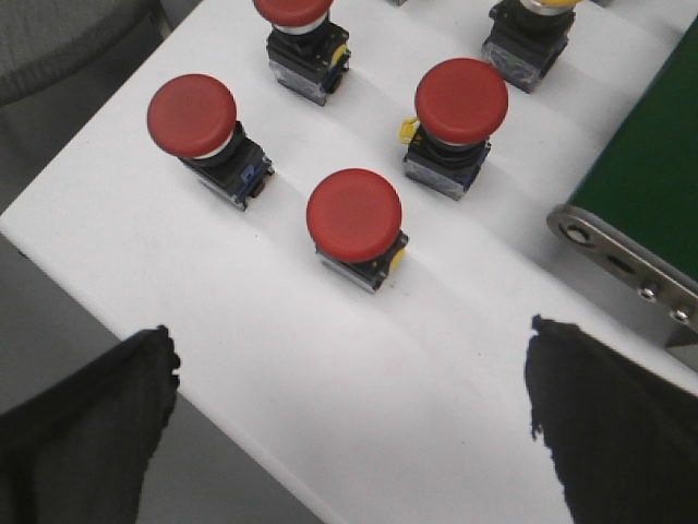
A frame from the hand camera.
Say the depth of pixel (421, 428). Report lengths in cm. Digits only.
25.6
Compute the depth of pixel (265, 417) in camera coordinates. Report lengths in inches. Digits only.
10.3
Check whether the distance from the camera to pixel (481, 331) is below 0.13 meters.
no
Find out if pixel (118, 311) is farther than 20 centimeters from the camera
yes
